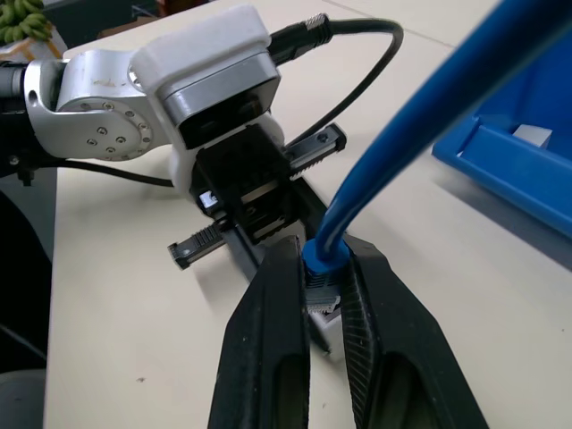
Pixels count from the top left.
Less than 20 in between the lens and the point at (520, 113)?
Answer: Yes
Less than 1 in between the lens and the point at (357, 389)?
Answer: No
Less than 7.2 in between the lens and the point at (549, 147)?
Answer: No
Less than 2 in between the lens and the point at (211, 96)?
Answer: No
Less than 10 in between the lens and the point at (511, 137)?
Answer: Yes
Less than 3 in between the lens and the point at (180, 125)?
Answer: No
